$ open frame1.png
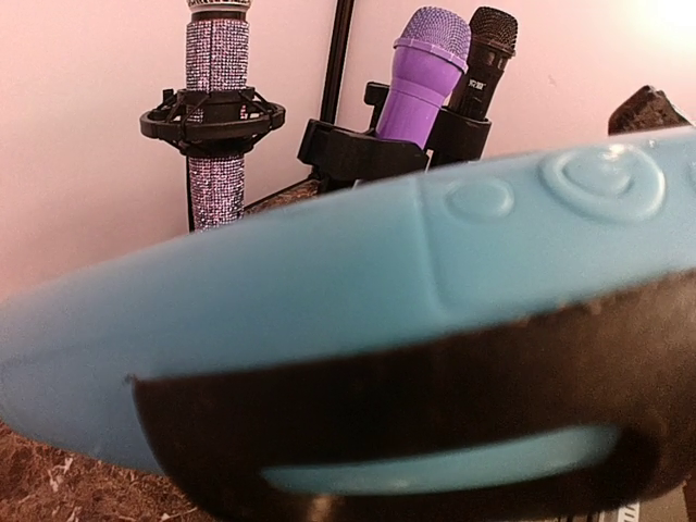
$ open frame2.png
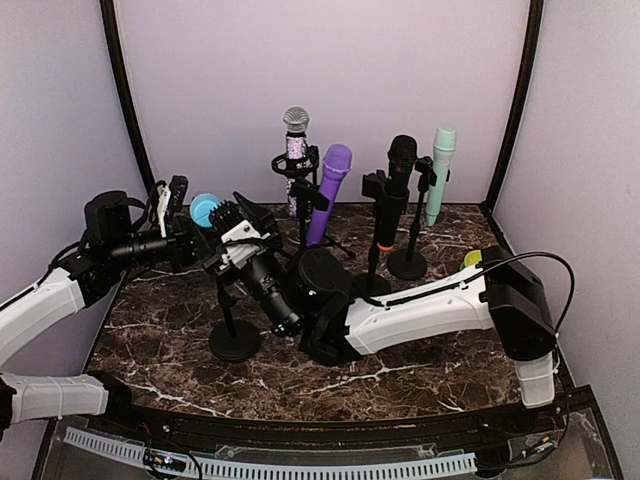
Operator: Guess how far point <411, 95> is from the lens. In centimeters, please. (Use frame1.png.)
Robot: 21.1 cm
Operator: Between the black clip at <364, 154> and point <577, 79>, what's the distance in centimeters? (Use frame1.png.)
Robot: 68.7 cm
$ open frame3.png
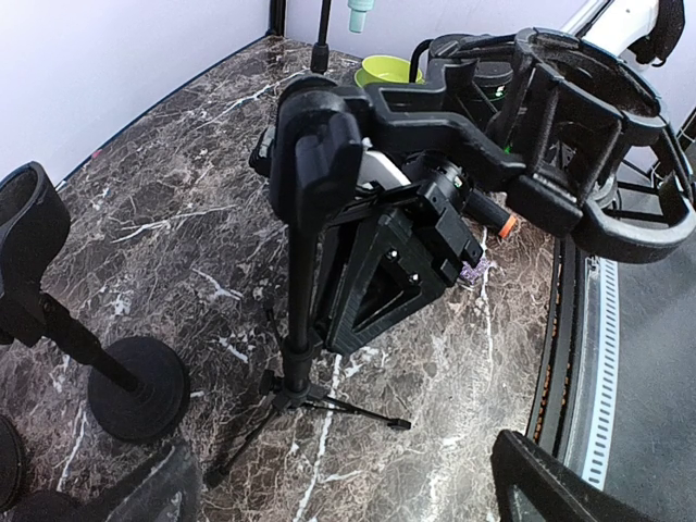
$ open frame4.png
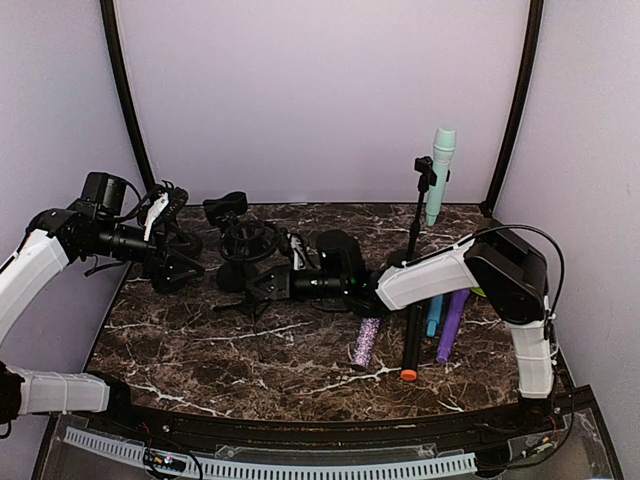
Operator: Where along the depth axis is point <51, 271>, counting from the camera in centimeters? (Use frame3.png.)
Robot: 37.4 cm
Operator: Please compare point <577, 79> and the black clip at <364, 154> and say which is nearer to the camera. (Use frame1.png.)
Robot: The black clip at <364, 154>
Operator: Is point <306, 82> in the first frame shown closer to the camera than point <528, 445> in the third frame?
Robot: Nope
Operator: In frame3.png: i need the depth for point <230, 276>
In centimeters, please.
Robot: 40.6 cm
